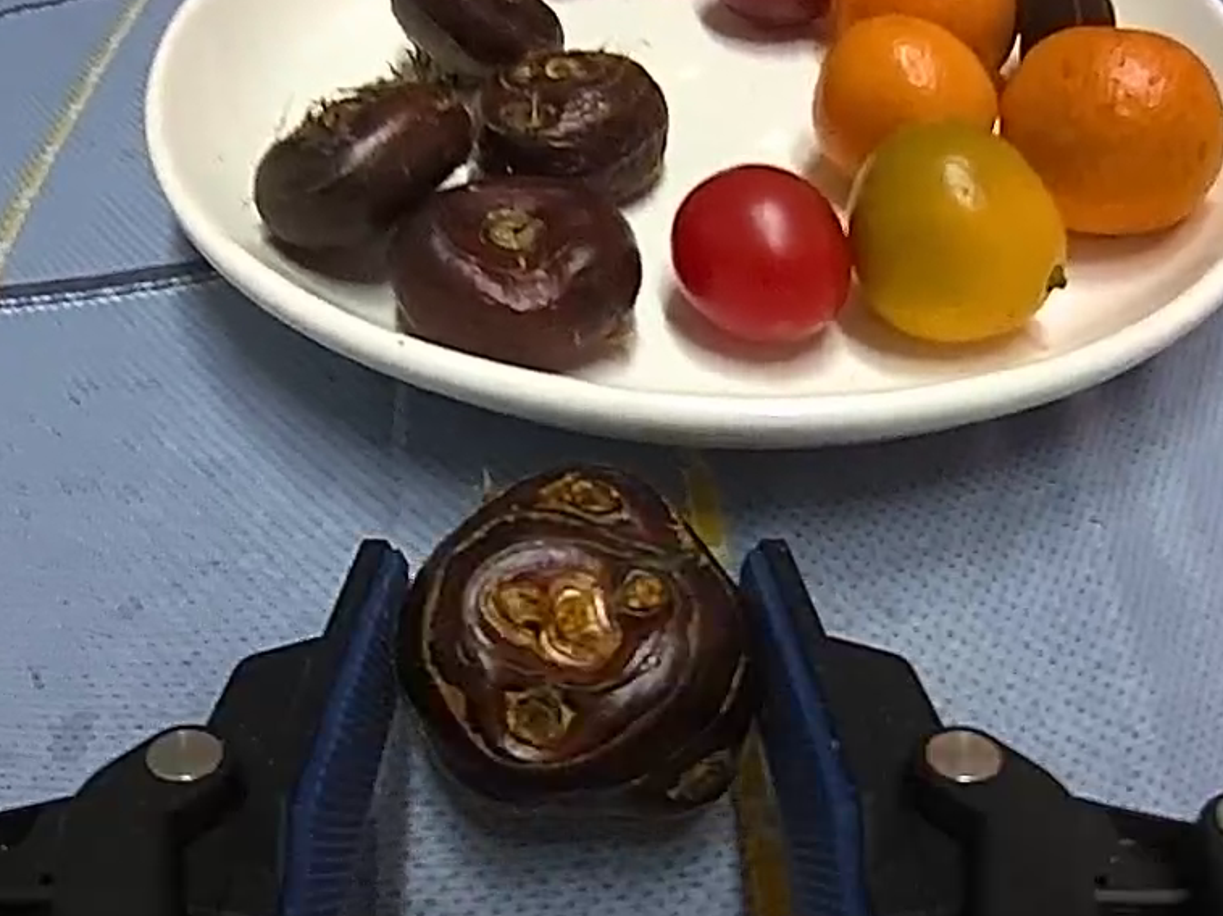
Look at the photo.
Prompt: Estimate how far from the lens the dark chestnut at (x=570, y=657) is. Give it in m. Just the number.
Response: 0.103

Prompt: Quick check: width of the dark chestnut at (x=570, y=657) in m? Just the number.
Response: 0.038

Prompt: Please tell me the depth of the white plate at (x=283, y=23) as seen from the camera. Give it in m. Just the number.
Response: 0.240

